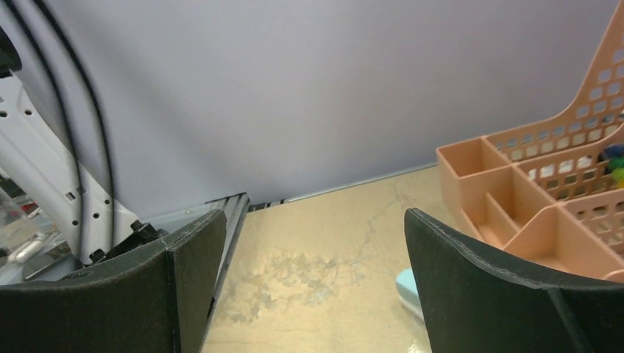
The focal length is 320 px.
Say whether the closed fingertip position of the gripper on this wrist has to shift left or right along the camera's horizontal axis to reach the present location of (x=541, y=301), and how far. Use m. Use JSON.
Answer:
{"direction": "right", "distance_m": 0.043}

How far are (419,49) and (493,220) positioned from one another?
31.1 centimetres

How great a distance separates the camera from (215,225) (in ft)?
0.433

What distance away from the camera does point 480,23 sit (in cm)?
50.8

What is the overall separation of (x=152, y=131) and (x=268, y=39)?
28.8 centimetres

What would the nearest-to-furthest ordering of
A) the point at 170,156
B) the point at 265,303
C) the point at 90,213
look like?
the point at 90,213, the point at 265,303, the point at 170,156

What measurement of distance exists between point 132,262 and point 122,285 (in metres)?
0.015

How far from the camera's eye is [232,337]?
0.388 meters

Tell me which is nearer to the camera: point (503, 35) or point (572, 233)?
point (572, 233)

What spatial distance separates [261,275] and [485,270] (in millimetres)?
421

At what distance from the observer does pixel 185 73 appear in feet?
1.821

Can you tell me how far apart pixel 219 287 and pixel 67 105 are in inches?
17.89

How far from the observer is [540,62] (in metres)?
0.535

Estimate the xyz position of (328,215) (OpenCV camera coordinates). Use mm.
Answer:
(18, 56, 541)

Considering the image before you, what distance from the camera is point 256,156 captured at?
63.5 centimetres

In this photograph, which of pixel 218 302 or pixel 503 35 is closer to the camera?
pixel 218 302

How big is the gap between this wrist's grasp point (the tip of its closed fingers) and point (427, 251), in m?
0.054

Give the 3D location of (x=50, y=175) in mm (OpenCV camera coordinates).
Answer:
(-263, -6, 310)

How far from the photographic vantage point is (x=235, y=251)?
53.2 centimetres

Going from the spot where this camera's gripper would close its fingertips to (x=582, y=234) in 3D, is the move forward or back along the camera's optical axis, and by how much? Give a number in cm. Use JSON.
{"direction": "forward", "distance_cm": 11.6}

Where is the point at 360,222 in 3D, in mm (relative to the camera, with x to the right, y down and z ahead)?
(65, 63, 499)

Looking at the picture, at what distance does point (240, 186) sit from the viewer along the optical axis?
67.1 cm

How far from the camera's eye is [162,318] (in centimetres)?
8.8

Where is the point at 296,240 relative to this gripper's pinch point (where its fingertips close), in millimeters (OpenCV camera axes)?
(-32, 78, 357)

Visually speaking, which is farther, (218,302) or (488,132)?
(488,132)

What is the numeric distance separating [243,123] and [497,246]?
1.500 feet

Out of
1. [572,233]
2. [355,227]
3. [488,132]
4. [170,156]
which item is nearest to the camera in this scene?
[572,233]
